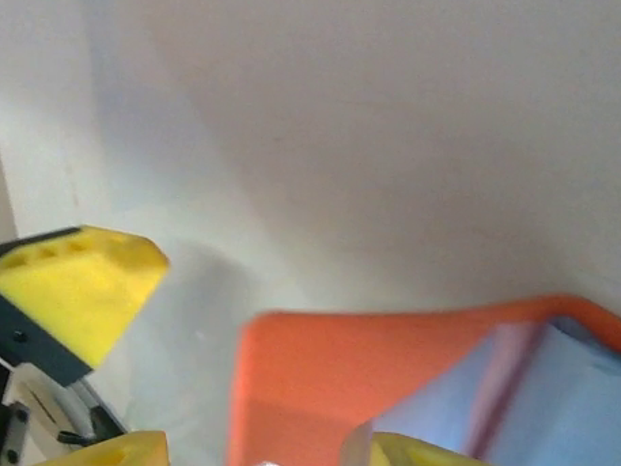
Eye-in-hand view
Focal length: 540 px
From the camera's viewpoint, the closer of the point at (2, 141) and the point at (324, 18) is the point at (324, 18).
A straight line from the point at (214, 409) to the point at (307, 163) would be 0.168 m long.
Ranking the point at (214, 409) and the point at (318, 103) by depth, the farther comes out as the point at (214, 409).
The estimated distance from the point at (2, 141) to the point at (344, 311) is 0.453 m.
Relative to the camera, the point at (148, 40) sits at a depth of 0.241 m.
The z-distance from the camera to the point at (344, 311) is 0.189 m.
